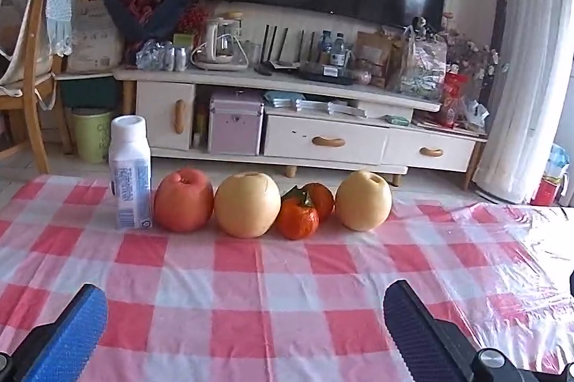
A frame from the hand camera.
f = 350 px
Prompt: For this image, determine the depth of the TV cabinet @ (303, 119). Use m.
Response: 1.449 m

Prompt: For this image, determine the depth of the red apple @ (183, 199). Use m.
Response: 0.404 m

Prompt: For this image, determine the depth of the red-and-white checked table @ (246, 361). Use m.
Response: 0.274 m

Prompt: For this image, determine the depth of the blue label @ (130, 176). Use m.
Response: 0.383 m

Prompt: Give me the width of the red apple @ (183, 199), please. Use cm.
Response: 7.4 cm

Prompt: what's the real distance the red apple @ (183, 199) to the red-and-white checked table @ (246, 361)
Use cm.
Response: 20.0 cm

